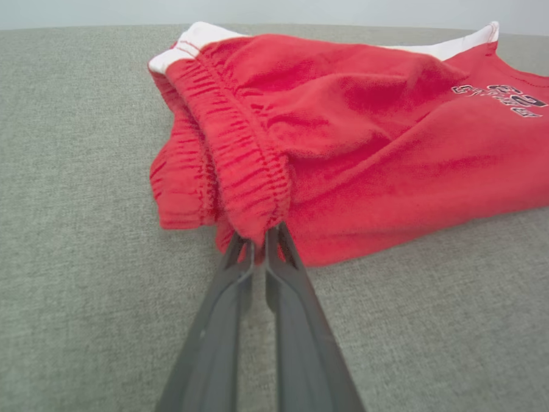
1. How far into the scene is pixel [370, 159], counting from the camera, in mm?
approx. 123mm
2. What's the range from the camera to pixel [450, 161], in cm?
approx. 14.3cm
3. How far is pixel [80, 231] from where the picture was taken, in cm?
approx. 11.7cm
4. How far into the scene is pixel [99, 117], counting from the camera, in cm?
approx. 15.4cm
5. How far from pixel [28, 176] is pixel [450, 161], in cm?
approx. 19.7cm
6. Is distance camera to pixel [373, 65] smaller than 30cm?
yes
